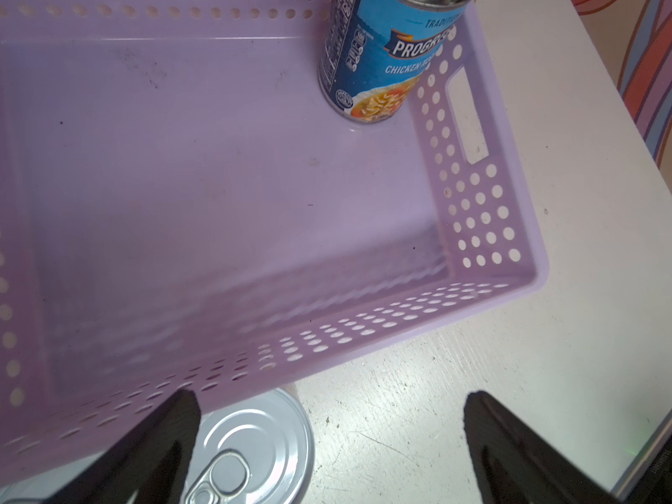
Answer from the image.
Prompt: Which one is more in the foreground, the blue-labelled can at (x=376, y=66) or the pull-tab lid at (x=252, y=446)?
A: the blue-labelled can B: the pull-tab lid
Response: B: the pull-tab lid

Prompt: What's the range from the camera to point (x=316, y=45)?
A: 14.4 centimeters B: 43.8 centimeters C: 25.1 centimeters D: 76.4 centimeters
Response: C: 25.1 centimeters

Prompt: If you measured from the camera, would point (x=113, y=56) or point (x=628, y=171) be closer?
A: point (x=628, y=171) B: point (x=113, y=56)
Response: B: point (x=113, y=56)

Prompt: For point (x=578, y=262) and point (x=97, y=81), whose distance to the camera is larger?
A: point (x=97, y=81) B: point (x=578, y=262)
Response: B: point (x=578, y=262)

